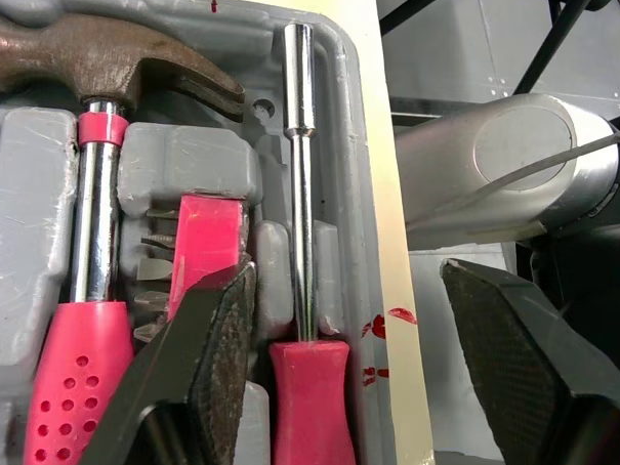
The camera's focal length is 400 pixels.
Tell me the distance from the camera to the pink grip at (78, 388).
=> 0.087m
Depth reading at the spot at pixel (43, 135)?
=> 0.100m
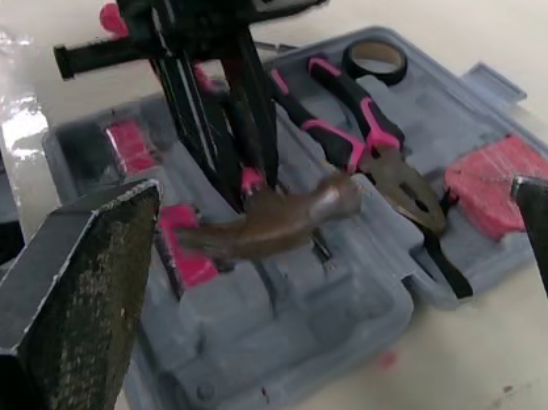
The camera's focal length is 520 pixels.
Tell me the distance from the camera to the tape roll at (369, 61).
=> 0.352m
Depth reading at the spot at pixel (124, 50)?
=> 0.204m
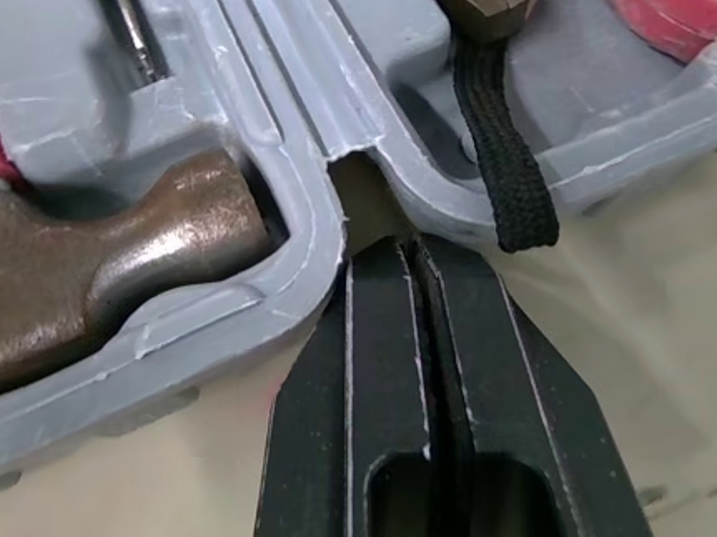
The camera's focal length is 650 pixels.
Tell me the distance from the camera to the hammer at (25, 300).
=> 0.082m
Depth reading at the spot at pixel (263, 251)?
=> 0.087m
